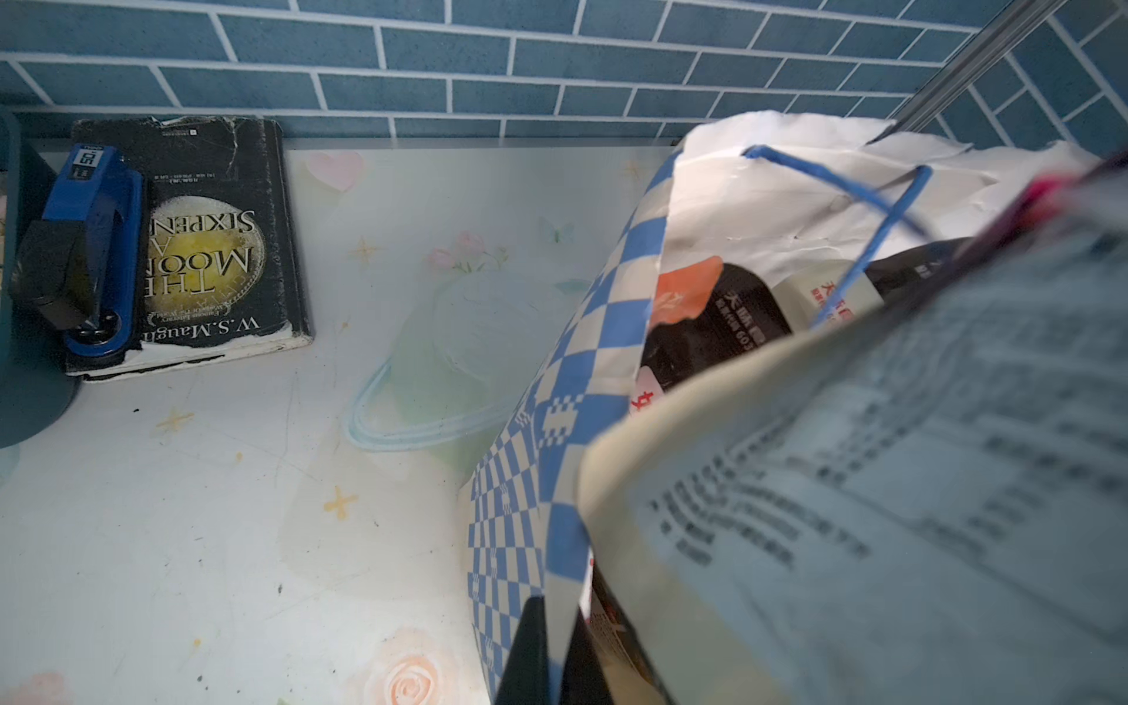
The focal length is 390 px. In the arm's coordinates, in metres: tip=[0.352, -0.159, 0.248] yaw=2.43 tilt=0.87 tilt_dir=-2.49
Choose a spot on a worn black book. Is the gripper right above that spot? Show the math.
Worn black book: at (208, 245)
Going straight down, the gripper lands at: (498, 572)
Offset right in the picture ≈ -0.236 m
Offset up in the picture ≈ 0.226 m
Picture right, in the arm's axes = (cos(yaw), sin(yaw)) = (cos(2.43), sin(2.43)) = (-0.757, 0.653)
Picture up, in the arm's axes = (-sin(yaw), cos(yaw)) = (-0.653, -0.757)
Move = offset right × picture right + offset up × picture up = -0.236 × (-0.757, 0.653) + 0.226 × (-0.653, -0.757) = (0.031, -0.325) m
New position = tip + move = (0.352, -0.159) + (0.031, -0.325) = (0.383, -0.484) m
Length of the move = √(0.031² + (-0.325)²) = 0.326 m
Lined up (within 0.02 m)? 0.326 ≥ 0.02, so no
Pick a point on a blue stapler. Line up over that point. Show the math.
Blue stapler: at (104, 214)
Going straight down, the gripper lands at: (498, 572)
Offset right in the picture ≈ -0.279 m
Offset up in the picture ≈ 0.216 m
Picture right, in the arm's axes = (cos(yaw), sin(yaw)) = (cos(2.43), sin(2.43)) = (-0.757, 0.653)
Picture up, in the arm's axes = (-sin(yaw), cos(yaw)) = (-0.653, -0.757)
Move = offset right × picture right + offset up × picture up = -0.279 × (-0.757, 0.653) + 0.216 × (-0.653, -0.757) = (0.070, -0.346) m
New position = tip + move = (0.352, -0.159) + (0.070, -0.346) = (0.422, -0.505) m
Length of the move = √(0.070² + (-0.346)²) = 0.353 m
Already lined up (within 0.02 m)? 0.353 ≥ 0.02, so no
